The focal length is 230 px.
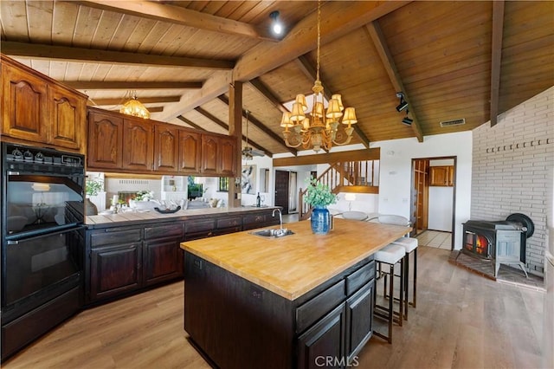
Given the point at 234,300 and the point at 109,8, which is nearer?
the point at 234,300

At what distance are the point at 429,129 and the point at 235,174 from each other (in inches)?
186

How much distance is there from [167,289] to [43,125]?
7.47 feet

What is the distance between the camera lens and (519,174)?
4176mm

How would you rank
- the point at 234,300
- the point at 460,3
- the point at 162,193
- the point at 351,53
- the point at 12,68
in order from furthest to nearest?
the point at 162,193, the point at 351,53, the point at 460,3, the point at 12,68, the point at 234,300

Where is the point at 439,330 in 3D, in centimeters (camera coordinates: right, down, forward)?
(162, 145, 226)

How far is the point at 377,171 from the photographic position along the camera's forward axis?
785 cm

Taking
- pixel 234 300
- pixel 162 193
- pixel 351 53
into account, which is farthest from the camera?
pixel 162 193

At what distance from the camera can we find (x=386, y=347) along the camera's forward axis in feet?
6.60

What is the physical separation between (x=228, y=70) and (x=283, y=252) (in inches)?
157

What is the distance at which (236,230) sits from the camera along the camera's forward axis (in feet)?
13.0

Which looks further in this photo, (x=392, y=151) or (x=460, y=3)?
(x=392, y=151)

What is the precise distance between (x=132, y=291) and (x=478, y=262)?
5749 millimetres

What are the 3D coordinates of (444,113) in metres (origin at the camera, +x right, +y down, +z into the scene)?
(3.55, -1.51, 4.82)

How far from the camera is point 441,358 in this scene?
1902 millimetres

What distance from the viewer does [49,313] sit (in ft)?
6.89

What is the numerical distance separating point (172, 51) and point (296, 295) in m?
3.91

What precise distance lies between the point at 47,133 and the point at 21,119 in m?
0.21

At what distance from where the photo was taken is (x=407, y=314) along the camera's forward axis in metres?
2.49

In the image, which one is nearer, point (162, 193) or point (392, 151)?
point (392, 151)

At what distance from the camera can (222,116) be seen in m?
7.41

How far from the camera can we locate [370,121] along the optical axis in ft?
18.8

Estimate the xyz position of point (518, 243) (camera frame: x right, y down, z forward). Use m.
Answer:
(3.86, 0.95, 3.64)
